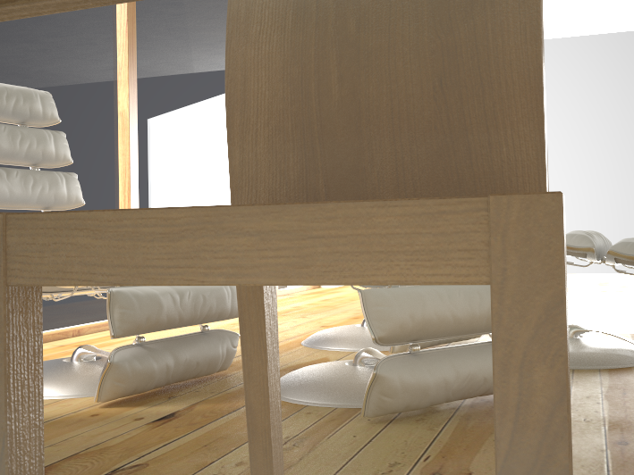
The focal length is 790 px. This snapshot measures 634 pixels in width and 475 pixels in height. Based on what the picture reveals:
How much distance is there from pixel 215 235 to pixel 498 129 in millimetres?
422

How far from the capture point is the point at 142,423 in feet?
6.03

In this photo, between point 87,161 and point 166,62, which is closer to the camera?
point 87,161

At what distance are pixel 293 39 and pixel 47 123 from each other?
7.10 feet

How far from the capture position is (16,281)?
1.77 ft

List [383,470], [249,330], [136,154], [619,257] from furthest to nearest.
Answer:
[136,154] > [619,257] > [383,470] > [249,330]

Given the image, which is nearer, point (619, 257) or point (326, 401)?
point (326, 401)

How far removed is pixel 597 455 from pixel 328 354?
147cm

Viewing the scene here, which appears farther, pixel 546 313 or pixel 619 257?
pixel 619 257

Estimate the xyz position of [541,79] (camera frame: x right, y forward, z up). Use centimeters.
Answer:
(23, 80, 16)

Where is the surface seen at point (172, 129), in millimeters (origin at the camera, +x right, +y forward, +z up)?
(-820, 4494, 611)

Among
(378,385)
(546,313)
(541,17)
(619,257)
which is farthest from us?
(619,257)

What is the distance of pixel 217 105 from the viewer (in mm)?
5043

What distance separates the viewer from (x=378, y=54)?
2.79ft

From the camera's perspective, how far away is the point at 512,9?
0.81 m

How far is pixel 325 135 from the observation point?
0.87 metres

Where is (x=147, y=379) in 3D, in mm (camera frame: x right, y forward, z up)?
(-442, 2096, -373)

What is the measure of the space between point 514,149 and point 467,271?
40 cm

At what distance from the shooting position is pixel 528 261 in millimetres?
430

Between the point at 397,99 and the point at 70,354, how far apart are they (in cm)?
246

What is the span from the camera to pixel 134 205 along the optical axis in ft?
13.4

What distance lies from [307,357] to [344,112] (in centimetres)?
201

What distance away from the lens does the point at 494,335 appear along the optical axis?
1.43ft
